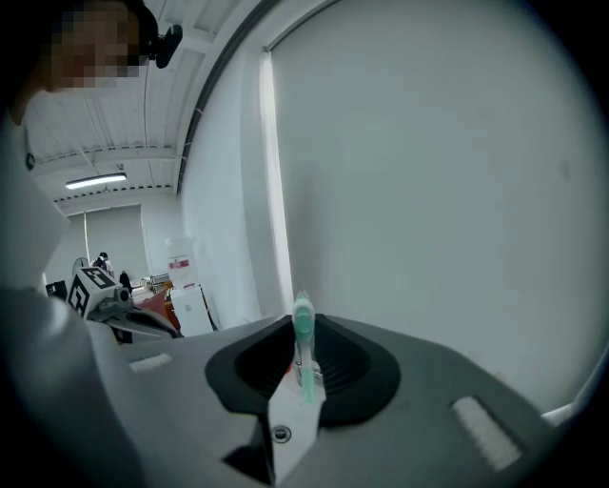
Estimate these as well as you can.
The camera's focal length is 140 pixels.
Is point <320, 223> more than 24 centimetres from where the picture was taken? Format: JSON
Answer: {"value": true}
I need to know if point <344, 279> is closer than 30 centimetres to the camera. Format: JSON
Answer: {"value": false}
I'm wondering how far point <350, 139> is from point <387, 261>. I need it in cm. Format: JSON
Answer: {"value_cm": 38.1}
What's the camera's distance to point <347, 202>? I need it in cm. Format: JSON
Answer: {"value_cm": 42.2}
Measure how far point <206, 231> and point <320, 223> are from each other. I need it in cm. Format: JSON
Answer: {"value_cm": 98.1}
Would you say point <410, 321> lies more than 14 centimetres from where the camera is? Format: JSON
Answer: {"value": true}
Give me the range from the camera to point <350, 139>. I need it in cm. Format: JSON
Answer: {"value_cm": 37.7}
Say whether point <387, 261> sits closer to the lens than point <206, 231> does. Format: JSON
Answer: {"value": true}
